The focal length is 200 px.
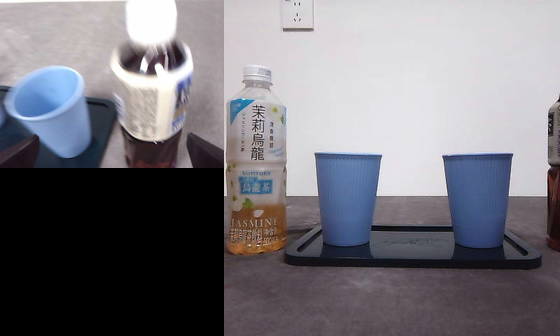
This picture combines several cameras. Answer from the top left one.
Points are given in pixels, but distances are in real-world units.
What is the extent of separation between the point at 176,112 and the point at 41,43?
1.435 feet

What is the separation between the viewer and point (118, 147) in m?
0.280

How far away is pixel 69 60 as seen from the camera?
44.6 cm

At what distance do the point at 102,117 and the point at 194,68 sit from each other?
196 mm

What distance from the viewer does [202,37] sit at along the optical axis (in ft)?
1.460

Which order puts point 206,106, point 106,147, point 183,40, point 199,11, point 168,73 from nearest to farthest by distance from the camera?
point 168,73
point 106,147
point 206,106
point 183,40
point 199,11

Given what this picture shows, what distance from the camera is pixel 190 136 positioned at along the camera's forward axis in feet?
0.385

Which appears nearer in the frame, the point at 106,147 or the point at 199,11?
the point at 106,147

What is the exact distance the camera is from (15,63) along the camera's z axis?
461 millimetres

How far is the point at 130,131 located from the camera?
190 mm

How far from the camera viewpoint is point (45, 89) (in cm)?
26.7

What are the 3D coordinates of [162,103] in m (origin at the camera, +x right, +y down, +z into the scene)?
(0.039, 0.015, 0.154)

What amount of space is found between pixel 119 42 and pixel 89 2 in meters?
0.263

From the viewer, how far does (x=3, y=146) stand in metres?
0.300

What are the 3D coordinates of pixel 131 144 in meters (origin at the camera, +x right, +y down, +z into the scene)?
(0.021, 0.064, 0.210)

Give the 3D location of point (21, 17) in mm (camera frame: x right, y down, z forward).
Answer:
(-278, -205, 634)

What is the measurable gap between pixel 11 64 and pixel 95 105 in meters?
0.246

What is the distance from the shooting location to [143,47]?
5.43 inches

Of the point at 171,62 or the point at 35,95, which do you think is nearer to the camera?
the point at 171,62

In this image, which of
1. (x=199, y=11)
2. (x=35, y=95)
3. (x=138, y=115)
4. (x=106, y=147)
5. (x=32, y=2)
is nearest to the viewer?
(x=138, y=115)

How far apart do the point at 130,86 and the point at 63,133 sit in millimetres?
120

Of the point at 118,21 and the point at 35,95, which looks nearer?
the point at 35,95

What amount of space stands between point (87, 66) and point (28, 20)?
31.8cm
